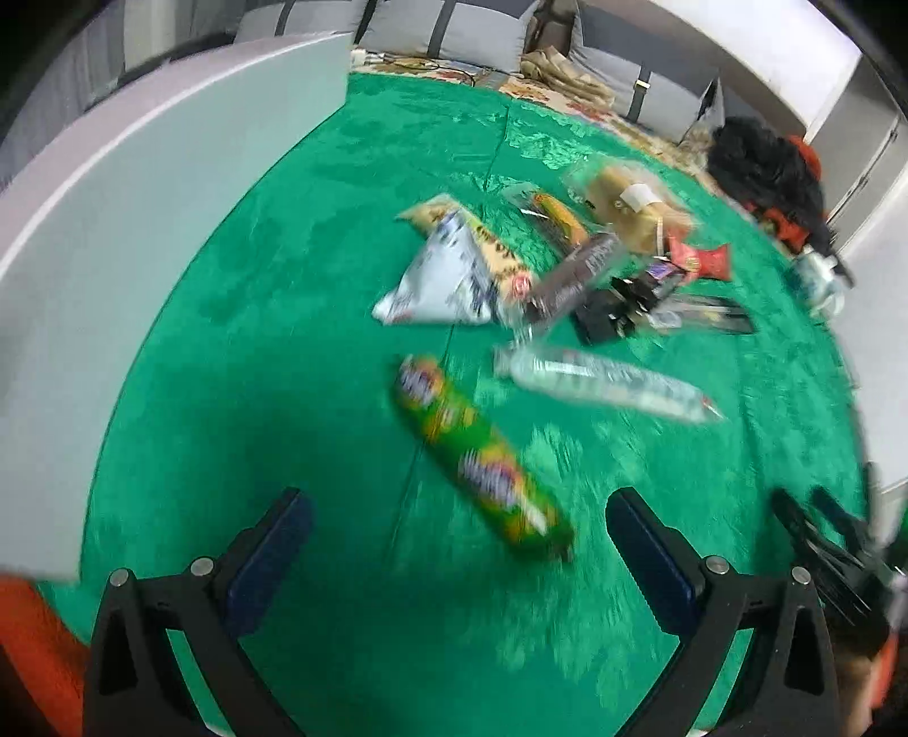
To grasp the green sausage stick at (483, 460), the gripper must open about 2.5 centimeters.
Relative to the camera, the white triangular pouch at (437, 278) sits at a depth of 15.0 centimeters.
